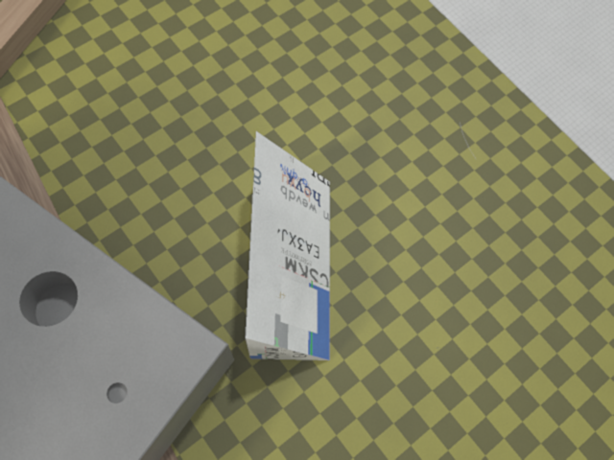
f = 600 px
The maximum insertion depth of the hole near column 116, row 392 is 0.3cm.
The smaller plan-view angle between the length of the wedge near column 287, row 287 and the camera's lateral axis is 89°.
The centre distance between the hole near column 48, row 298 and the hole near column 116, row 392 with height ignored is 4.5cm.
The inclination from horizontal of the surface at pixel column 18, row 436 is 0°.
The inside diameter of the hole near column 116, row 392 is 0.7cm.
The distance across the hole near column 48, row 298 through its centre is 2.1cm.
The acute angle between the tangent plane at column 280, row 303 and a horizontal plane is 53°.
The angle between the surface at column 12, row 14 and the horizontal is 0°.
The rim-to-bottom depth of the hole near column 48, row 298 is 1.7cm.
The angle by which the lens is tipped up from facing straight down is 21°.
